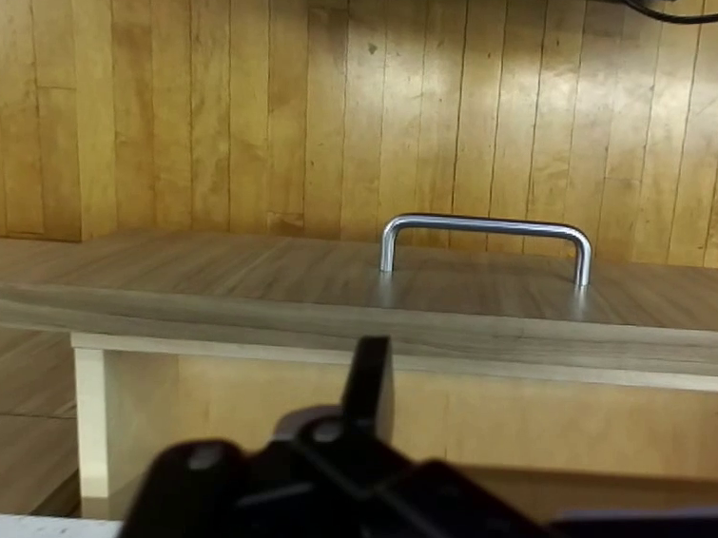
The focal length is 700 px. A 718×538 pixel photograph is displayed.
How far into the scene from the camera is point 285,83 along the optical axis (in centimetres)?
103.3

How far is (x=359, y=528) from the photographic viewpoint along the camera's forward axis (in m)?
0.100

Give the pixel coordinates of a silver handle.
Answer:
(485, 224)

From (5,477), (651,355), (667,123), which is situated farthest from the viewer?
(667,123)

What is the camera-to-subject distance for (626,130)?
98.7 cm

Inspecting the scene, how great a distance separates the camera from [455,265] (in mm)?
388

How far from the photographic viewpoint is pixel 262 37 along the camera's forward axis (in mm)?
1025

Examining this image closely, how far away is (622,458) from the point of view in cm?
40.4

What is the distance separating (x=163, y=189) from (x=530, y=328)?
88.9 cm

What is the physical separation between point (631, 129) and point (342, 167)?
42.8 cm

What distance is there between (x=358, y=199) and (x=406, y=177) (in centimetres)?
8.0

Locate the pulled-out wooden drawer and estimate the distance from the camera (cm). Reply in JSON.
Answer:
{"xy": [490, 336], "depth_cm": 29.0}

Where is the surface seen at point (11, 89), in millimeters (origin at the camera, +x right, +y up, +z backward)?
(-497, 259, -1093)

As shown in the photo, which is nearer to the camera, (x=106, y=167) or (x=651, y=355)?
(x=651, y=355)

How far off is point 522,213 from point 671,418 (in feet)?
2.163

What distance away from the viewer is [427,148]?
1026 millimetres

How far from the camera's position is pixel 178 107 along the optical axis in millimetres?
1062

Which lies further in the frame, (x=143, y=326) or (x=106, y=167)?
(x=106, y=167)

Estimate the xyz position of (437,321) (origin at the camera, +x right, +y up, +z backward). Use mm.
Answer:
(33, -22, -292)
